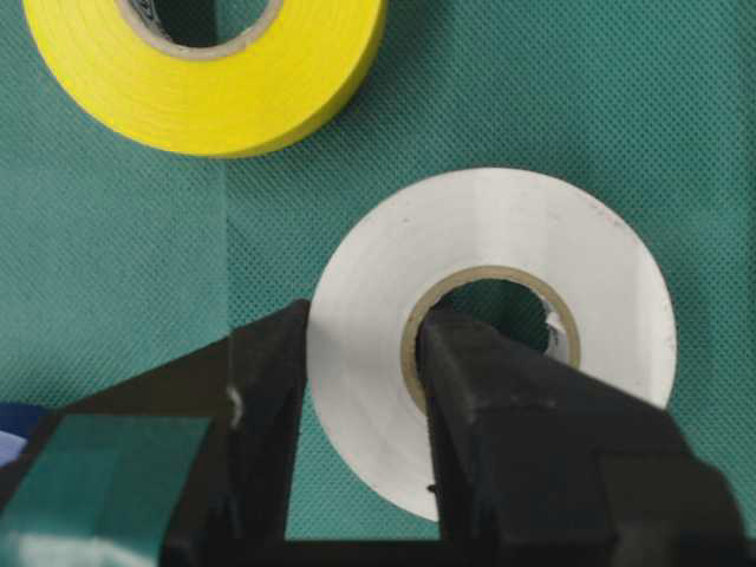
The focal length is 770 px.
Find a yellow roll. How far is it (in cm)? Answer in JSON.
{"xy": [212, 83], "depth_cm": 15.5}
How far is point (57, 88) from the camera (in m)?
0.176
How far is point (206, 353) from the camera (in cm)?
11.4
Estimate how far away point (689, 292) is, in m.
0.173
